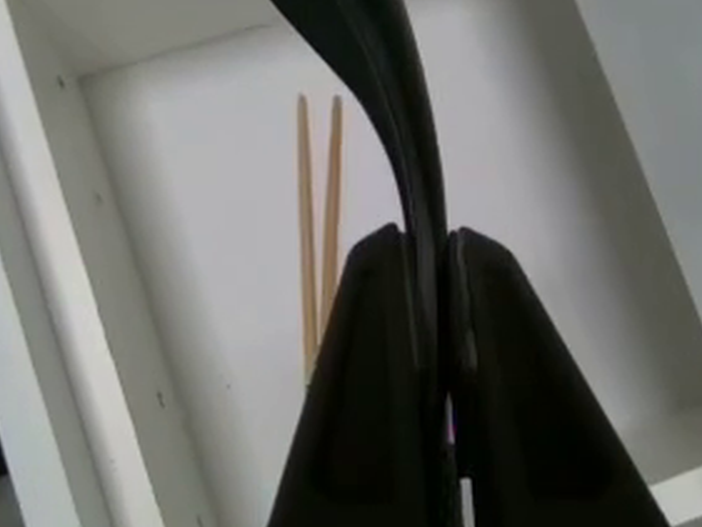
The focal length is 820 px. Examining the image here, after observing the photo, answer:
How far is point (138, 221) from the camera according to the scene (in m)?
0.454

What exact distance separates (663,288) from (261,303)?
8.71 inches

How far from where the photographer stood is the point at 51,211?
0.316 metres

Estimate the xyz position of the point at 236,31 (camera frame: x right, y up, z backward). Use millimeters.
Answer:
(-66, 130, -462)

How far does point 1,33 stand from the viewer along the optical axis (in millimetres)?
324

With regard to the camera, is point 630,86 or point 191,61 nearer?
point 630,86

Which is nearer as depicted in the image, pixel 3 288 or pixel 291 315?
pixel 3 288

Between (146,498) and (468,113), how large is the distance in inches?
10.65

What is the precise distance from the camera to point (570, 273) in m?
0.448

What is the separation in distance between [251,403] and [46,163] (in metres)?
0.181

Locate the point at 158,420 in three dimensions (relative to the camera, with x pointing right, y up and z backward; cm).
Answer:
(-8.6, -6.9, -36.0)

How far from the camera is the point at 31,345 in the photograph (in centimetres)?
27.8

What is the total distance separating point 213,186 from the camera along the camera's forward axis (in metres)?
0.457

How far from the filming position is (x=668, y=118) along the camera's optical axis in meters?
0.260

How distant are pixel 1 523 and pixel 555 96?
1.519ft

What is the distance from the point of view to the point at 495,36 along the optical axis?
46.1cm
